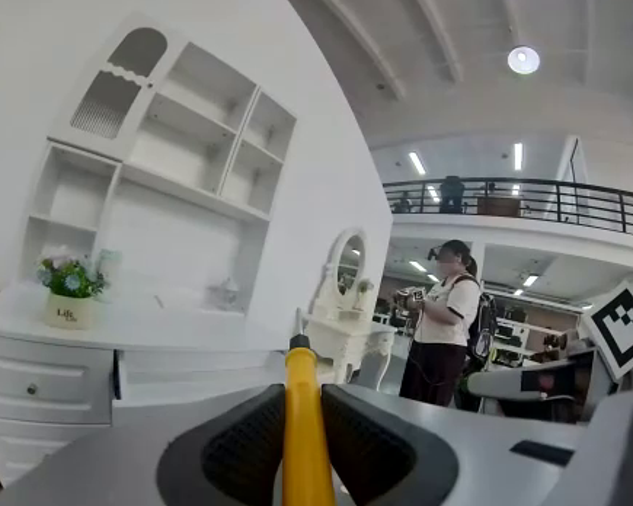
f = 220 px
I'd like the distance from the camera to the surface at x=466, y=140. Measure in metres. Answer in a sentence.
Seen from the camera, the surface at x=466, y=140 lies at a depth of 4.27 m.
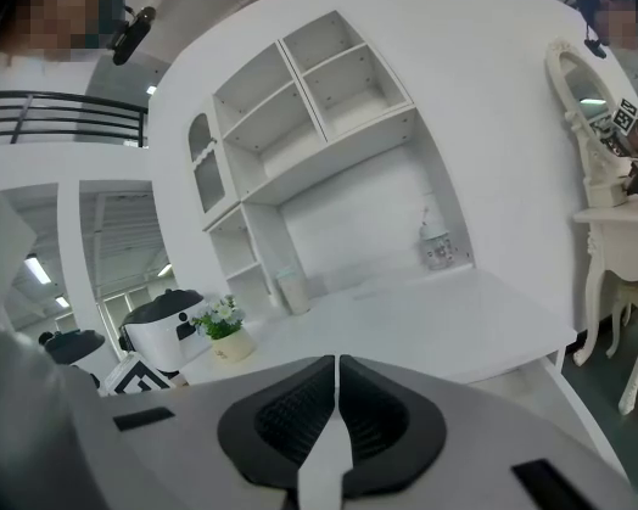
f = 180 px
I'd like the distance from the camera to the surface at x=401, y=206. Measure in metres. Answer in a sentence.
Seen from the camera, the surface at x=401, y=206 lies at a depth of 0.69 m.
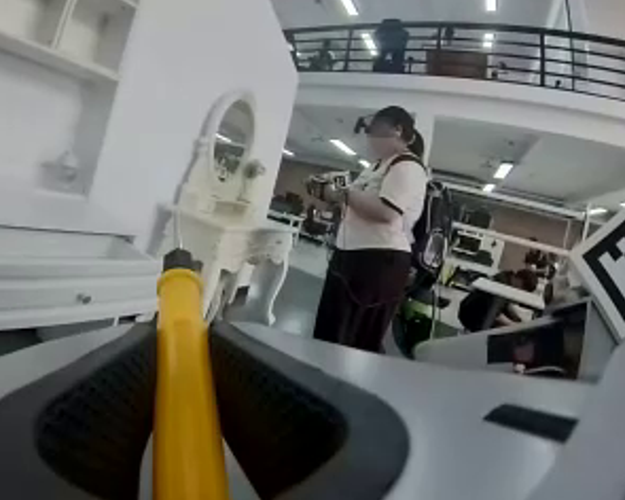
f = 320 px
I'd like the distance from the camera to the surface at x=193, y=189. Measure in metres. Answer in a sentence.
Seen from the camera, the surface at x=193, y=189 lies at a depth of 1.77 m.
